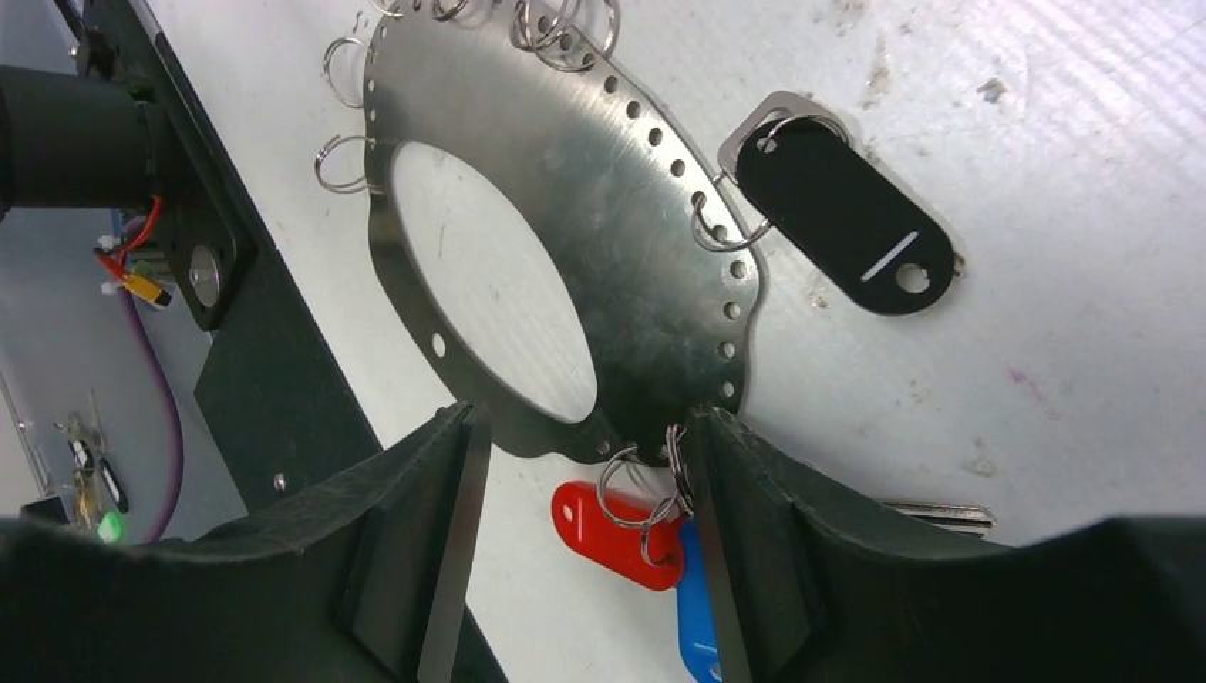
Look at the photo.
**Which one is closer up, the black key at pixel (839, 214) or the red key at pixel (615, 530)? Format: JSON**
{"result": "black key"}

